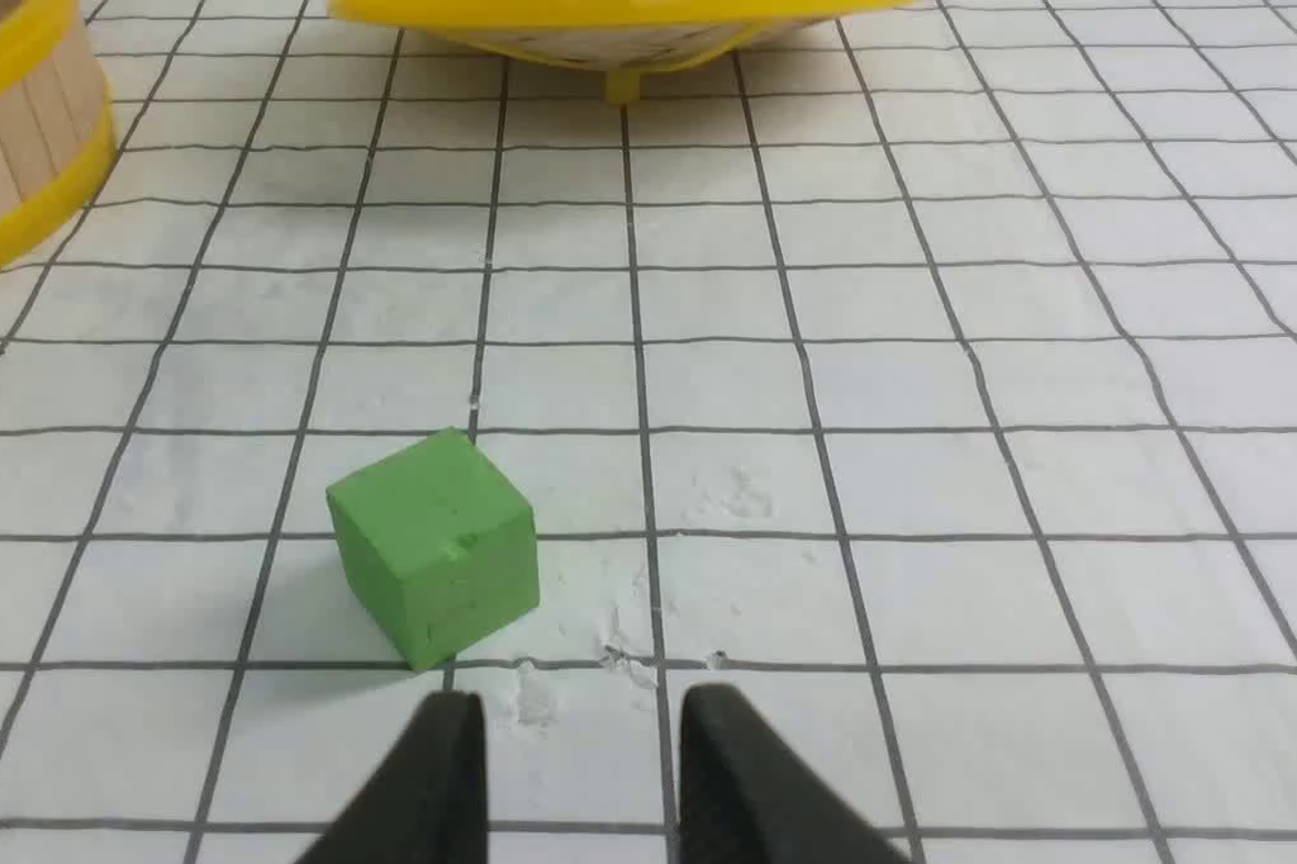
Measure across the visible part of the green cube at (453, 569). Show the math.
Physical span ≈ 4.7 cm
Edge pixels: (386, 457), (492, 634)
Span in the image = √((492 − 386)² + (634 − 457)²) = 206 px
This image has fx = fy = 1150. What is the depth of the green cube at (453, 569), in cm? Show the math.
Distance from the camera = focal length × physical span ÷ span in the image = 1150 × 4.7 ÷ 206 = 26.2 cm
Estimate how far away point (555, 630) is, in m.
0.267
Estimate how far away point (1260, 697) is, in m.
0.247
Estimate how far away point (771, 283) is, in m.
0.360
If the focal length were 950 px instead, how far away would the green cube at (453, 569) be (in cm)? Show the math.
Distance from the camera = focal length × physical span ÷ span in the image = 950 × 4.7 ÷ 206 = 21.7 cm
